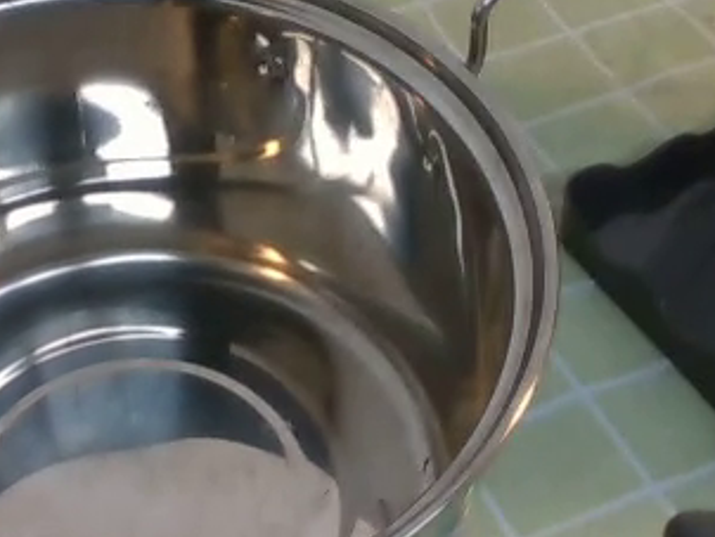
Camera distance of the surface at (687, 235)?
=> 567 millimetres
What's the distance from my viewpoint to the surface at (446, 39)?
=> 638 millimetres
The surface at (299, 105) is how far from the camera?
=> 458 millimetres
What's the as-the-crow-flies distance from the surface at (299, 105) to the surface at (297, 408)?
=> 105 millimetres
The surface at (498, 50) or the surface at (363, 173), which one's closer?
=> the surface at (363, 173)
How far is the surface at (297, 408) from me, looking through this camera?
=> 488 millimetres
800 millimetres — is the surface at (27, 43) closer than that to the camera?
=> yes
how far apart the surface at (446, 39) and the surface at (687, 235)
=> 143 millimetres
